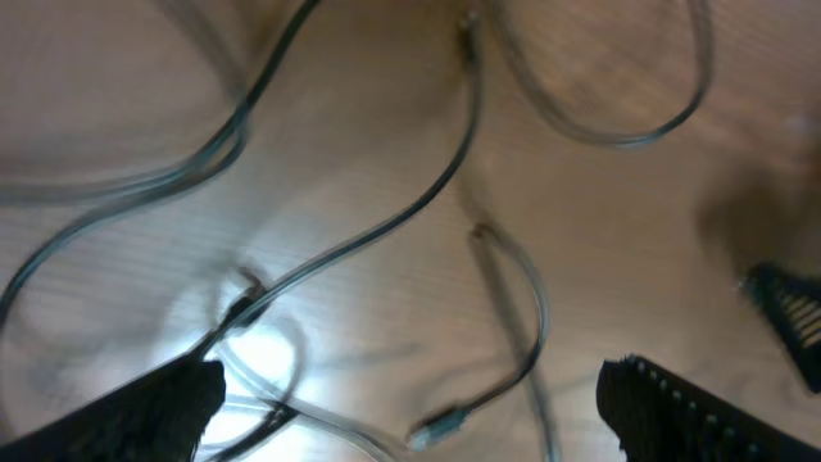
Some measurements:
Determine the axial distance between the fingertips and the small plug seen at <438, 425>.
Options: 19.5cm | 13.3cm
13.3cm

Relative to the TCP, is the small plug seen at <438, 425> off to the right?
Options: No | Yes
Yes

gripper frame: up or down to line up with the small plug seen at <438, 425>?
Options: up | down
down

